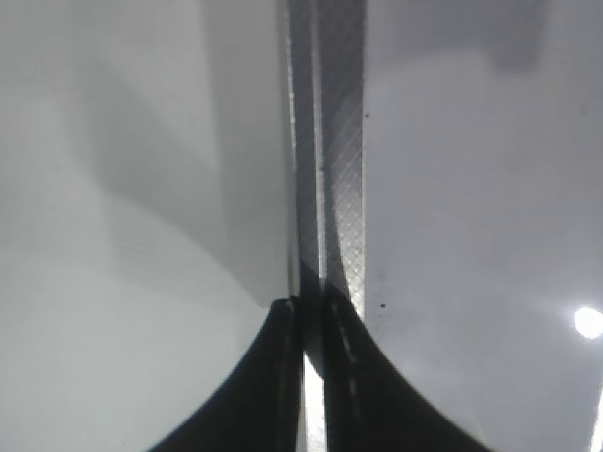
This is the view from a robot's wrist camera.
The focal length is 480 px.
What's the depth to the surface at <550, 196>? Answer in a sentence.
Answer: The distance between the lens and the surface at <550, 196> is 14.2 cm.
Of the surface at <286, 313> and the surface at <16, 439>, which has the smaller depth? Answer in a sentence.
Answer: In the comparison between the surface at <286, 313> and the surface at <16, 439>, the closer to the camera is the surface at <286, 313>.
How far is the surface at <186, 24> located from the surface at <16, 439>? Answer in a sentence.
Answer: The segment joining the surface at <186, 24> and the surface at <16, 439> has a length of 13.5 cm.
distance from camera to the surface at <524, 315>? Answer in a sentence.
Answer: In this image, the depth of the surface at <524, 315> is roughly 15.8 cm.
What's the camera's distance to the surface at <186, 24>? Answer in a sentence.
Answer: In this image, the depth of the surface at <186, 24> is roughly 11.0 cm.
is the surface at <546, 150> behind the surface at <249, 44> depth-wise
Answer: Yes
